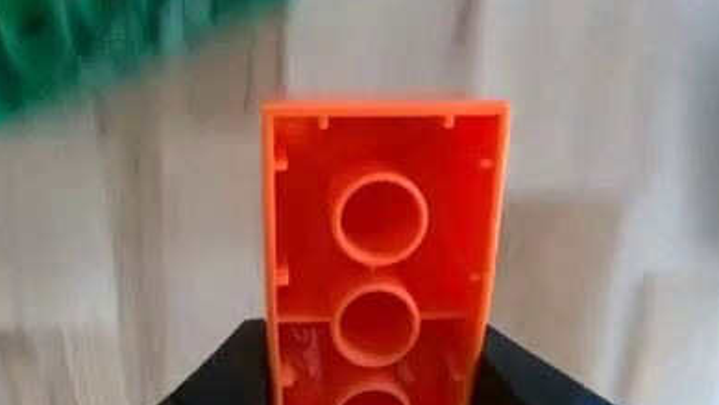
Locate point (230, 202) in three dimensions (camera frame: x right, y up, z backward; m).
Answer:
(-0.031, 0.000, -0.143)

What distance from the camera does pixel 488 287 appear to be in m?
0.082

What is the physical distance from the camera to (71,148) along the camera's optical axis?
135mm

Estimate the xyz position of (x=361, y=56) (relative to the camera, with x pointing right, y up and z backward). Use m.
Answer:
(0.000, 0.033, -0.140)

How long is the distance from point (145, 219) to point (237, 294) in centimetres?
3.0

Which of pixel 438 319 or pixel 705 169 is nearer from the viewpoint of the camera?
pixel 438 319

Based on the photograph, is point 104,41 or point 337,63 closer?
point 104,41

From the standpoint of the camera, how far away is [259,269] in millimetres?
148

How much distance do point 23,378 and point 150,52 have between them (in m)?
0.093

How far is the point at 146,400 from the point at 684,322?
146 mm

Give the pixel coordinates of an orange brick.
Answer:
(383, 337)

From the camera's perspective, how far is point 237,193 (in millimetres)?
143

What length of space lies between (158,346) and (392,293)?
3.57 inches

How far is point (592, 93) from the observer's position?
149 mm

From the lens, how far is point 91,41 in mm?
113

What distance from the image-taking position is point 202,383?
76 millimetres

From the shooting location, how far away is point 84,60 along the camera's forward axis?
0.114 meters

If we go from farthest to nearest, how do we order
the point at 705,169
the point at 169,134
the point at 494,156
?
the point at 705,169 > the point at 169,134 > the point at 494,156
